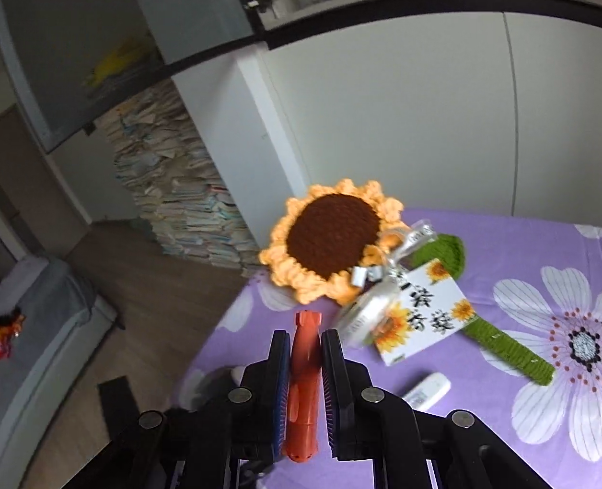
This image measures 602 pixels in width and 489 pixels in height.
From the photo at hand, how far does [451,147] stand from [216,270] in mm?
1186

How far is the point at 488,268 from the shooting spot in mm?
325

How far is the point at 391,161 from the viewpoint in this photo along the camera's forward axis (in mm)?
641

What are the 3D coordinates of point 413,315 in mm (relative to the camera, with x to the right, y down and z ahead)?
(119, 74, 290)

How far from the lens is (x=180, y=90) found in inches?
26.36

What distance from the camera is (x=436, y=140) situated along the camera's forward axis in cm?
55.0

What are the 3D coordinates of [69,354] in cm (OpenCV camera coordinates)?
(-112.0, 50.6, 102.4)

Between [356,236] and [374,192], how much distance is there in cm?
10.2

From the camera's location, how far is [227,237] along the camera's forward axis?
123.5 cm

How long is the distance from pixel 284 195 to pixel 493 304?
599mm

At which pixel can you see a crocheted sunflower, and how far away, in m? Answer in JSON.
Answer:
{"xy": [332, 236], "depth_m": 0.365}

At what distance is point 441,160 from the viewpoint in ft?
1.896

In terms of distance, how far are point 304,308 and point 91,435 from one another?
4.125ft

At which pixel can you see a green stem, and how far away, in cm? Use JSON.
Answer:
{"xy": [509, 351], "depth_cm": 22.2}

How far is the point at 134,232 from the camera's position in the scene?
2235 mm

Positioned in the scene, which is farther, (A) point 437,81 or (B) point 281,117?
(B) point 281,117

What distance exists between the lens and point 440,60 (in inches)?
16.88

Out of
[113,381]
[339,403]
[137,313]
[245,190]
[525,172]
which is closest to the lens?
[339,403]

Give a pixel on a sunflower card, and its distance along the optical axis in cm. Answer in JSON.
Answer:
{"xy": [424, 312], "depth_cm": 28.7}

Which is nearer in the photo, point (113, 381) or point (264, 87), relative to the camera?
point (113, 381)
